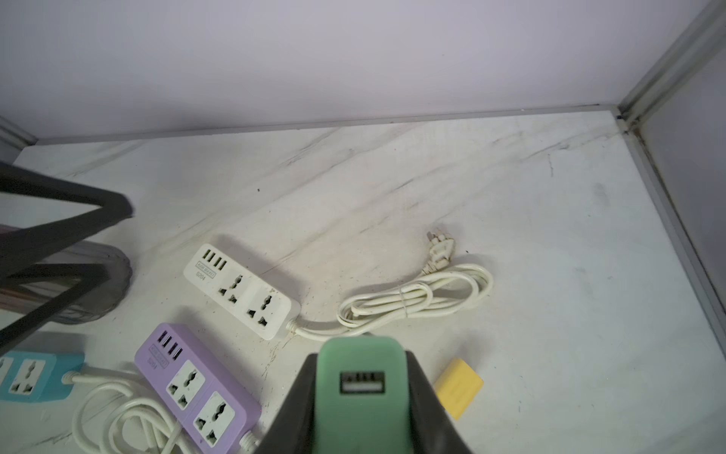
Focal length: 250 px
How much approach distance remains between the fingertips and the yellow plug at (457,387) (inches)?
3.4 in.

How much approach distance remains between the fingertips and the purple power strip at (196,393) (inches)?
4.1 in.

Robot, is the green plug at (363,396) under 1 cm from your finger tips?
Nope.

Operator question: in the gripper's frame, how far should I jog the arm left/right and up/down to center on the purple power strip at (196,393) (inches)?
Left by 6.9 in; down by 7.4 in.

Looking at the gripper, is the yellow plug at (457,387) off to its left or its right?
Right.

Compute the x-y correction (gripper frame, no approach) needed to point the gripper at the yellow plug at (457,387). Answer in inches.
Right by 3.6 in; down by 5.6 in.

